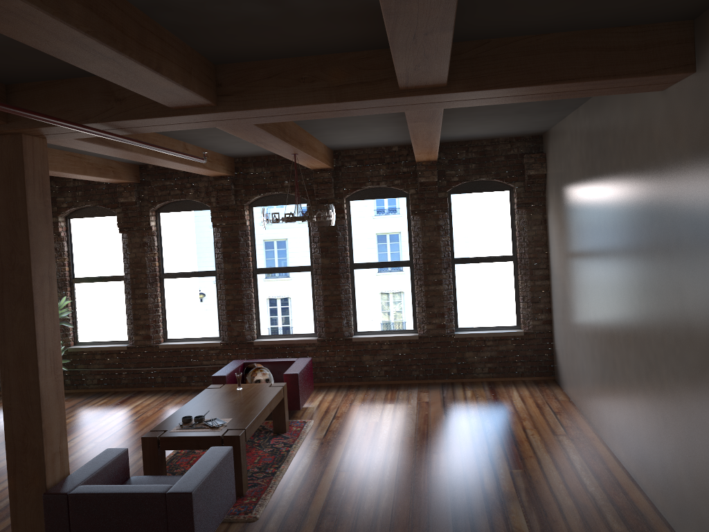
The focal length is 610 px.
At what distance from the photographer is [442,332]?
871 cm

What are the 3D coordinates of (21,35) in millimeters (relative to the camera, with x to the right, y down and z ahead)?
(-1308, -792, 2407)

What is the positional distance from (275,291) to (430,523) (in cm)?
502

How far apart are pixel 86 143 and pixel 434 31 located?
3583 mm

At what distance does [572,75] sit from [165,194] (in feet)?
22.4

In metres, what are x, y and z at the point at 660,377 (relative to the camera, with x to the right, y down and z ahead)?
(2.24, 1.03, 4.49)

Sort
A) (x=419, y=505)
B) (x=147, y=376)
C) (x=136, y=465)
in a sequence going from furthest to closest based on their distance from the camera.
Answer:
(x=147, y=376) → (x=136, y=465) → (x=419, y=505)

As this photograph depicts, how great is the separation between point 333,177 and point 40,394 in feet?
17.1

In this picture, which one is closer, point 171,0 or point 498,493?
point 171,0

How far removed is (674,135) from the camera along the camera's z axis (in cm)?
399

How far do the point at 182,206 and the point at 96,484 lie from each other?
5.33m

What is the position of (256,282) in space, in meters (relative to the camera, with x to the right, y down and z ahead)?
(-1.47, 0.67, 9.19)

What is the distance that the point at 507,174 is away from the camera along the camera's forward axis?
850cm

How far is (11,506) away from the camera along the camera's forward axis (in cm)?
435

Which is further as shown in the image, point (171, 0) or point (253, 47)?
point (253, 47)

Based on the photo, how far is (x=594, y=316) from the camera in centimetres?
624

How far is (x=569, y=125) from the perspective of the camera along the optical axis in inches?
269

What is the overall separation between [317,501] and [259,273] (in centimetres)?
449

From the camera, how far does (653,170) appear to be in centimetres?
438

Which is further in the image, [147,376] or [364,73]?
[147,376]

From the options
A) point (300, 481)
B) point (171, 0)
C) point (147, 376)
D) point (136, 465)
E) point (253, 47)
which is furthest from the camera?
point (147, 376)

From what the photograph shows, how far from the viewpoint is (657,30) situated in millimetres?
3627

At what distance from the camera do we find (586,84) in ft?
12.3
